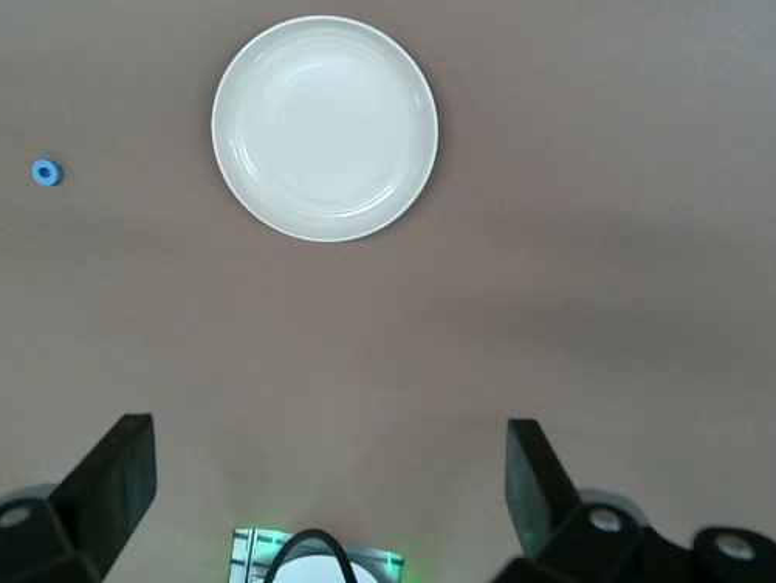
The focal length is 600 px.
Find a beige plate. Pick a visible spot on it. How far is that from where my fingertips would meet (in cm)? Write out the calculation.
Where the fingertips would meet: at (336, 431), depth ≈ 16.4 cm
Beige plate: at (327, 127), depth ≈ 54.6 cm
Ahead = object depth - fingertip depth = 54.6 - 16.4 = 38.2 cm
Right of the fingertips ≈ -3.3 cm
Down from the fingertips ≈ -13.7 cm
Straight-line distance = √(ahead² + right² + down²) = √(38.2² + (-3.3)² + (-13.7)²) = 40.7 cm
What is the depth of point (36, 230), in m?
0.590
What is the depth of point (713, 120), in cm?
53.4
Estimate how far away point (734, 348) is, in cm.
59.2
